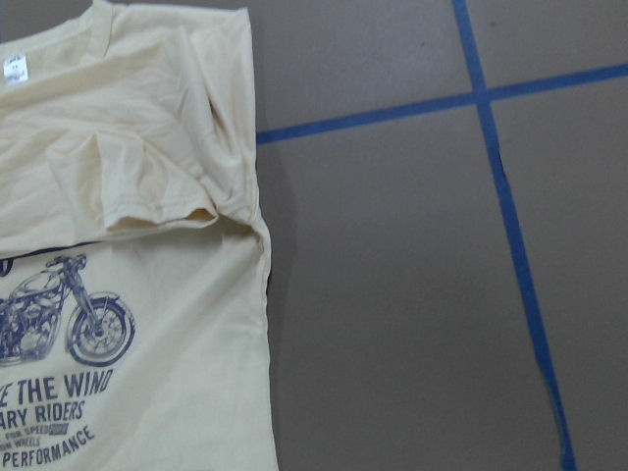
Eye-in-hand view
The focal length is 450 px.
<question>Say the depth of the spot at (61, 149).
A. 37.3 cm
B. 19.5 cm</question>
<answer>A. 37.3 cm</answer>
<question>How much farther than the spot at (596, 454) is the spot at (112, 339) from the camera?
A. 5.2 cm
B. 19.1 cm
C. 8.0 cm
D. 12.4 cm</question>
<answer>A. 5.2 cm</answer>
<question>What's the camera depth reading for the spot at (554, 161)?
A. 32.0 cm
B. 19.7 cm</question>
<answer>A. 32.0 cm</answer>
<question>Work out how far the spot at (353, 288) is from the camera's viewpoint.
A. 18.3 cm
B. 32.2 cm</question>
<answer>B. 32.2 cm</answer>
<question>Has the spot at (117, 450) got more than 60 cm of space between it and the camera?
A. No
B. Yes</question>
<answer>A. No</answer>
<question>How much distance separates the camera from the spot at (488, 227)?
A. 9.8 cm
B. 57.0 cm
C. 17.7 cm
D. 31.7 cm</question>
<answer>D. 31.7 cm</answer>
